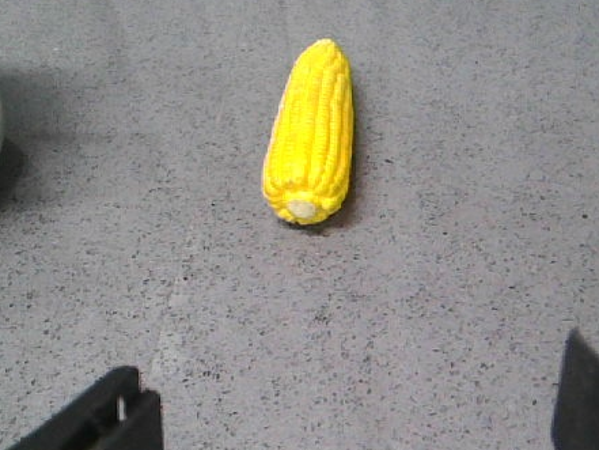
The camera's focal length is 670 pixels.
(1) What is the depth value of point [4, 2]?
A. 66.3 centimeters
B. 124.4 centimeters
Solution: A. 66.3 centimeters
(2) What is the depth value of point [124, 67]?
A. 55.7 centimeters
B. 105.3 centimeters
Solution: A. 55.7 centimeters
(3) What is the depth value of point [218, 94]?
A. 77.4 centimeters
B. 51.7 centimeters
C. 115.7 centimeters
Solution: B. 51.7 centimeters
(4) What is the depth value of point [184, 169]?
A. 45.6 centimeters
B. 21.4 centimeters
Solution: A. 45.6 centimeters
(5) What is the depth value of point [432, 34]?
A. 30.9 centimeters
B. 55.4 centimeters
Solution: B. 55.4 centimeters
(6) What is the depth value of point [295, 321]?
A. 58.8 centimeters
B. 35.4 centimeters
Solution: B. 35.4 centimeters
